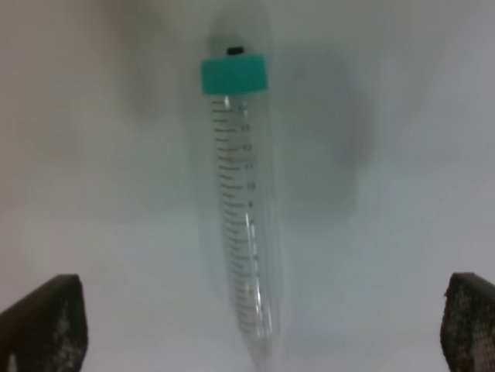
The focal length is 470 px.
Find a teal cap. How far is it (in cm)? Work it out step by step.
Position in the image: (234, 75)
Edge pixels: (201, 77), (266, 72)
Span in pixels = sqrt((266 - 201)^2 + (77 - 72)^2) = 65 px
True span ≈ 2.1 cm
Depth = focal length * true span / span in pixels = 470 * 2.1 / 65 = 15.2 cm
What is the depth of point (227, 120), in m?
0.16
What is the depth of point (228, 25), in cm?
16.0
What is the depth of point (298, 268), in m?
0.18
